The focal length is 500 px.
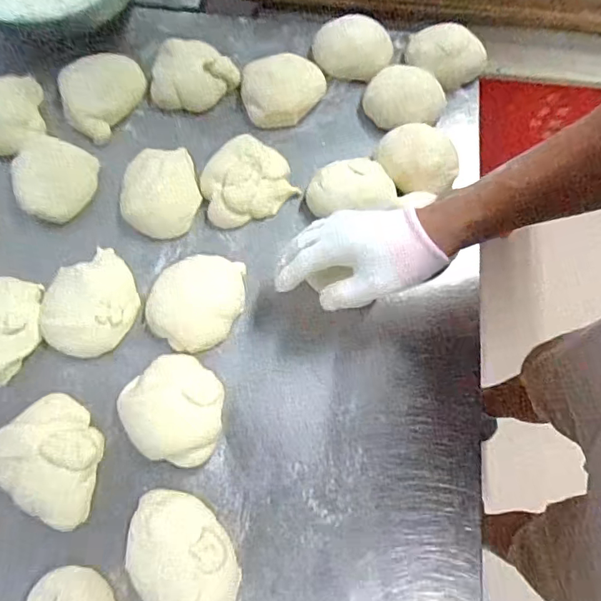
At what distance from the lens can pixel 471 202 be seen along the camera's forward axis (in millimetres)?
429

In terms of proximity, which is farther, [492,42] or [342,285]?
[492,42]

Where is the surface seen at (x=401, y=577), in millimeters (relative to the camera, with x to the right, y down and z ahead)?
(99, 271, 485)

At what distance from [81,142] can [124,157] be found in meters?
0.057

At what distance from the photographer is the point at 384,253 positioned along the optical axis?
0.433 meters

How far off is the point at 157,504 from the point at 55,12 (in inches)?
24.85

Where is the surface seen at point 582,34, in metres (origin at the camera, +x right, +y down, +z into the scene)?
(0.451, -0.425, 0.795)

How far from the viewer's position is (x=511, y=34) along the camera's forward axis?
0.825 m

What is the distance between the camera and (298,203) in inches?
24.37

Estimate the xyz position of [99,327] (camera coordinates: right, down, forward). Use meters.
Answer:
(-0.217, 0.029, 0.537)

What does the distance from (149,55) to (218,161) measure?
220 mm

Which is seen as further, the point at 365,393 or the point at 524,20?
the point at 524,20

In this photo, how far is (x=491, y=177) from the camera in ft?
1.384

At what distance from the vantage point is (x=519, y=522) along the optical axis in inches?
36.62

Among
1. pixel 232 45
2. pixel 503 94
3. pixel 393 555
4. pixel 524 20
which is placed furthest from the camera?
pixel 503 94

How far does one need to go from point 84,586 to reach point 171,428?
0.518ft

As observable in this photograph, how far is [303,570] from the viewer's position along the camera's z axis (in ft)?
1.600

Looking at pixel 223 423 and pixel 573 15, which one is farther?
pixel 573 15

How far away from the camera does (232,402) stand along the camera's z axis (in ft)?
1.747

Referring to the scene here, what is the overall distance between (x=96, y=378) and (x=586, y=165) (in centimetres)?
52.1

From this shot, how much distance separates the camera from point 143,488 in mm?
504

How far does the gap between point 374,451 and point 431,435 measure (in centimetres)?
6.3

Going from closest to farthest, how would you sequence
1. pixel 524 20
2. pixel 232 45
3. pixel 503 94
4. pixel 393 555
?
pixel 393 555, pixel 232 45, pixel 524 20, pixel 503 94
